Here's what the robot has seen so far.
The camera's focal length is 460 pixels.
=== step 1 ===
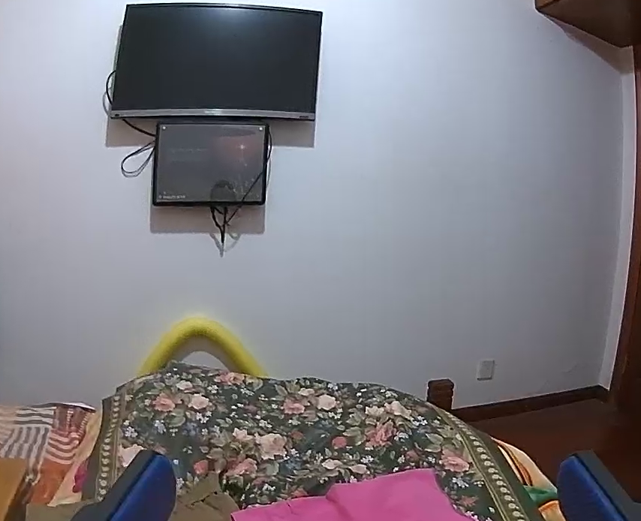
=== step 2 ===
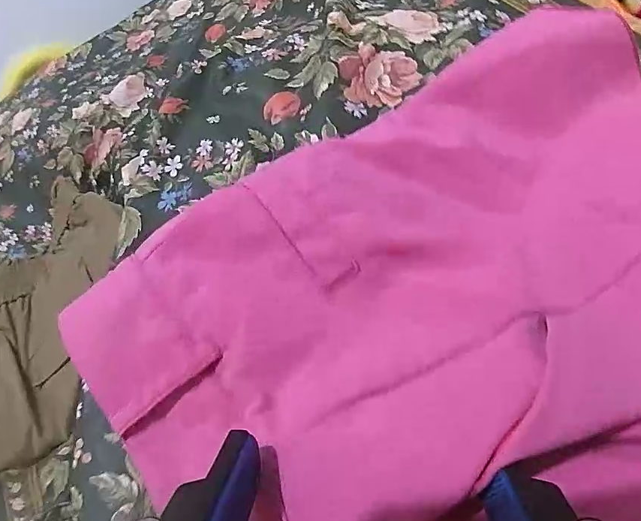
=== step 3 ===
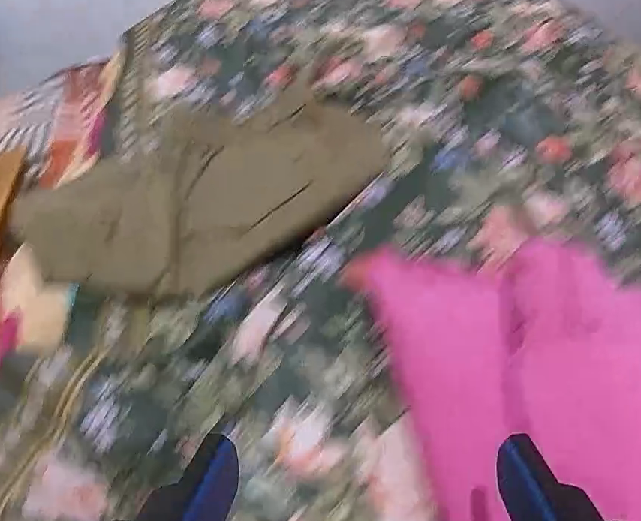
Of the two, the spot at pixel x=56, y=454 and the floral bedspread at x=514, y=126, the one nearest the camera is the spot at pixel x=56, y=454.
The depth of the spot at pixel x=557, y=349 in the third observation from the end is two hundred thirteen centimetres.
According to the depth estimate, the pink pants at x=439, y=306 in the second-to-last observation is sixteen centimetres from the camera.
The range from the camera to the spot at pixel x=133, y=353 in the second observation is sixteen centimetres.
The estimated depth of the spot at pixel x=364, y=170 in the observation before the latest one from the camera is nineteen centimetres.
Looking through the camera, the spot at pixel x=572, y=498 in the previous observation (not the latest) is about ten centimetres away.
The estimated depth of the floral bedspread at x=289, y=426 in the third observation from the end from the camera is eighty-four centimetres.
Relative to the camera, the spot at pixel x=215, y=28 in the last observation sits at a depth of fifty-four centimetres.
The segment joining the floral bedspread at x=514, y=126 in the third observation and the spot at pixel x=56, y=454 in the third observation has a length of forty centimetres.
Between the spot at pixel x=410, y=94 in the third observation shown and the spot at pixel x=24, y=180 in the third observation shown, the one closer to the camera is the spot at pixel x=410, y=94 in the third observation shown.
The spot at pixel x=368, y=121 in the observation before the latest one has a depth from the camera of twenty-eight centimetres.
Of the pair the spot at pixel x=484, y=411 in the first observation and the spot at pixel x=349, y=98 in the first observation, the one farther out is the spot at pixel x=484, y=411 in the first observation.
